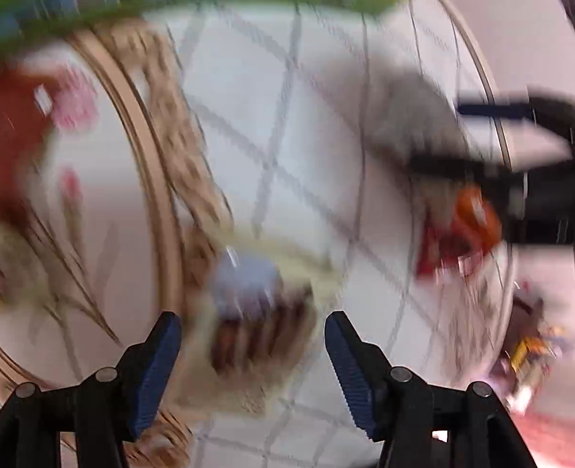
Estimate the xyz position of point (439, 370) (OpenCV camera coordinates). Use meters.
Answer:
(0.177, 0.151, 0.279)

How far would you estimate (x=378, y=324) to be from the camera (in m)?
0.222

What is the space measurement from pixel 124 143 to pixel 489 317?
16.51 inches

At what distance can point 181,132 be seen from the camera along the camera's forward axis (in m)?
0.147

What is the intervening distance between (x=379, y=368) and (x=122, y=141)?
15.6 centimetres

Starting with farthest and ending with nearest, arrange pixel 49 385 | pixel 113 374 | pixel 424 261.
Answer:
1. pixel 424 261
2. pixel 49 385
3. pixel 113 374

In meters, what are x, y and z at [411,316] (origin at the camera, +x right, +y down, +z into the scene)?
(0.111, 0.071, 0.239)

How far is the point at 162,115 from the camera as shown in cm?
14.2

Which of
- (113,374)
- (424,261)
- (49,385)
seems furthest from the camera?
(424,261)

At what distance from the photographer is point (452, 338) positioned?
278 mm

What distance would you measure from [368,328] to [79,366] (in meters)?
0.202

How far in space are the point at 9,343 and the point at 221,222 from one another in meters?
0.153

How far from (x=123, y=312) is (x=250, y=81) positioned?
0.152m

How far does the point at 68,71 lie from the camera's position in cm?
11.7

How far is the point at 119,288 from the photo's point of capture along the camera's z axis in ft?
0.456

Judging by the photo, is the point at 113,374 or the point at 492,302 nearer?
the point at 113,374

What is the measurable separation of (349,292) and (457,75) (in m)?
0.250

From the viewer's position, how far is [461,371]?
303 millimetres

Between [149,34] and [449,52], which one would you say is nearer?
[149,34]

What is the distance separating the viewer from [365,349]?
0.315ft

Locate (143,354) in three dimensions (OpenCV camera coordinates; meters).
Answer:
(-0.044, 0.039, 0.080)

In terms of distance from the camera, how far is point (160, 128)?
142mm

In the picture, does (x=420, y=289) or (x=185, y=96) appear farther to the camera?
(x=420, y=289)
